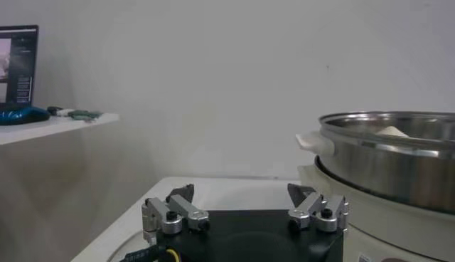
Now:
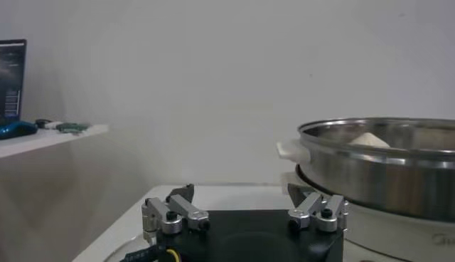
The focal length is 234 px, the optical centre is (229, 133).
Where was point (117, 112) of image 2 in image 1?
[127, 102]
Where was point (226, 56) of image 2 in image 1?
[239, 46]
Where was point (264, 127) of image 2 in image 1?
[275, 120]
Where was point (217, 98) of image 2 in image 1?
[228, 89]
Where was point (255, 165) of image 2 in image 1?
[265, 158]
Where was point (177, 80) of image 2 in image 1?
[188, 70]
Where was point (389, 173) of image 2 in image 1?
[420, 165]
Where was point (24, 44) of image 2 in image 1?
[36, 30]
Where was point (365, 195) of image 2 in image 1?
[391, 188]
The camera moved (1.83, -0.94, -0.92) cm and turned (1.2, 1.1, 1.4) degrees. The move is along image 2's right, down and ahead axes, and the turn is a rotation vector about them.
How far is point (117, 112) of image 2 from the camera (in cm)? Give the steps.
Same point in image 1: (127, 102)
Lens distortion: small
Without the rotation = (127, 102) rotated by (-1.2, -1.1, -1.4) degrees = (121, 109)
Shift in x = 121 - 117 = 4 px, too small to triangulate
Estimated depth ~ 73.7 cm
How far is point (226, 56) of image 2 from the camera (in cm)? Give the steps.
Same point in image 1: (239, 46)
Lens distortion: small
Without the rotation = (239, 46) rotated by (-1.2, -1.1, -1.4) degrees = (232, 51)
Shift in x = 232 - 226 = 6 px, too small to triangulate
Estimated depth ~ 66.9 cm
